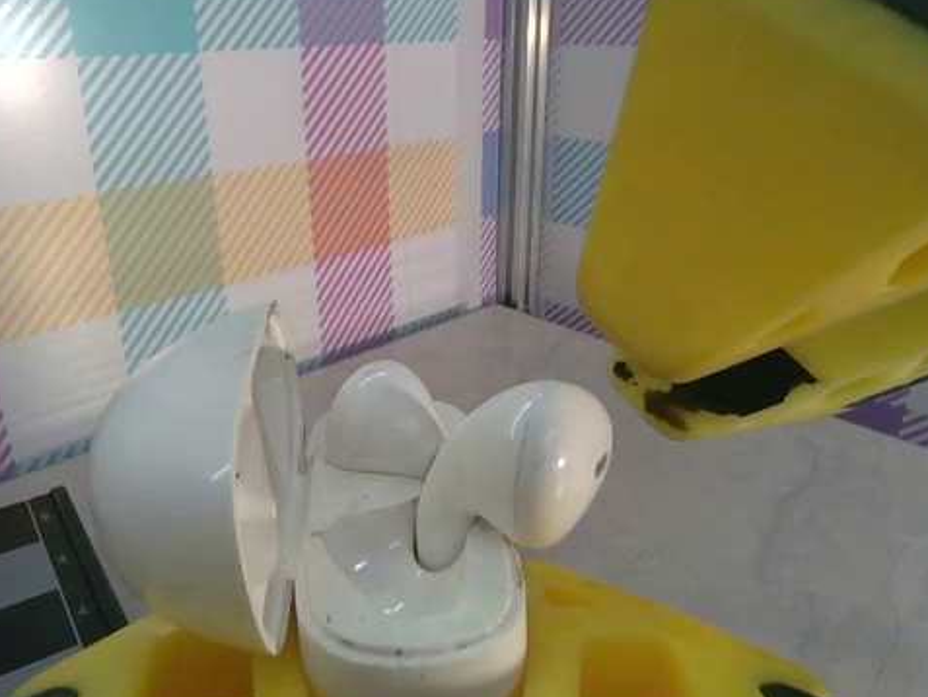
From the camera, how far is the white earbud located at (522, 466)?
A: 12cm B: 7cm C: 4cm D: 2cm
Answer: B: 7cm
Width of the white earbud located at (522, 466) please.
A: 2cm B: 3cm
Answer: A: 2cm
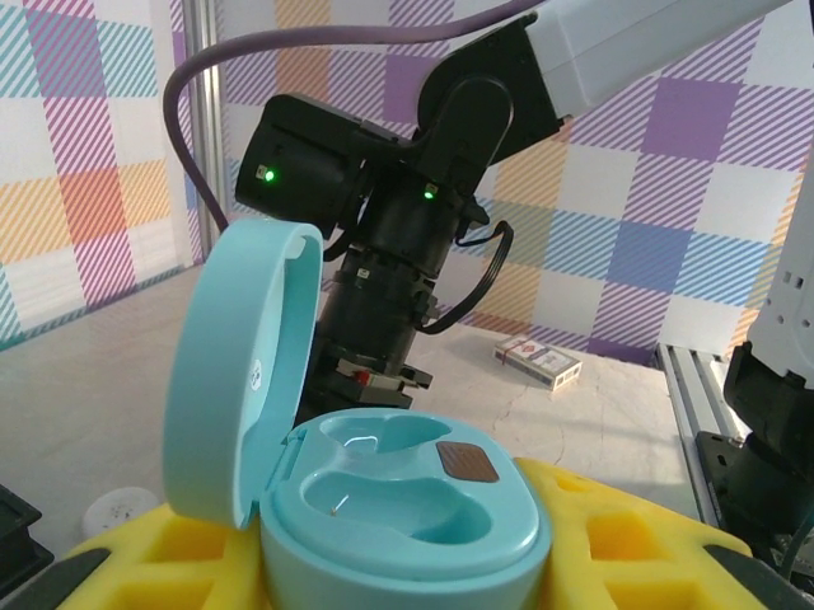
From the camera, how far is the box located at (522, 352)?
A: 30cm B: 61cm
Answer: B: 61cm
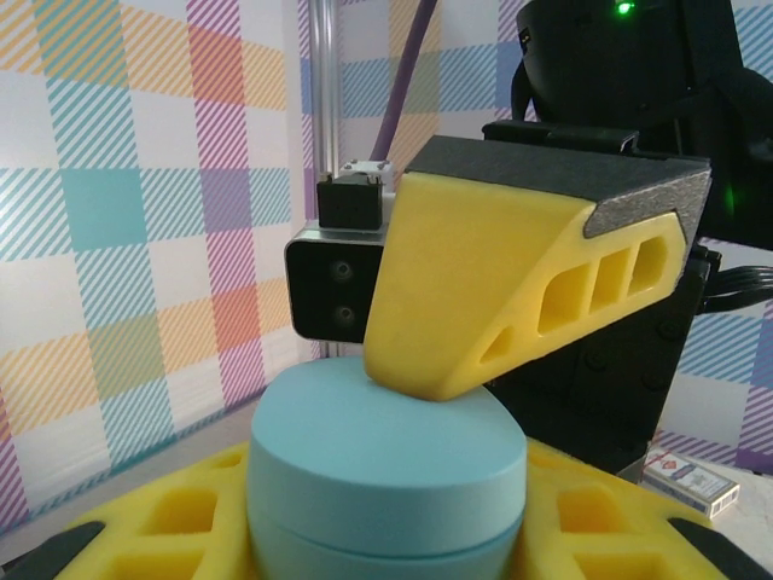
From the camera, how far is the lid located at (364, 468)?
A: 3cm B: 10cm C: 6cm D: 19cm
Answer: C: 6cm
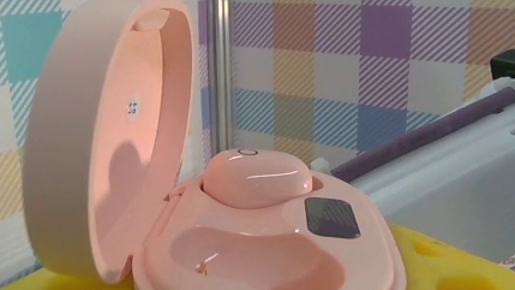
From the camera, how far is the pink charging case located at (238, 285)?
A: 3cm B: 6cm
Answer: B: 6cm
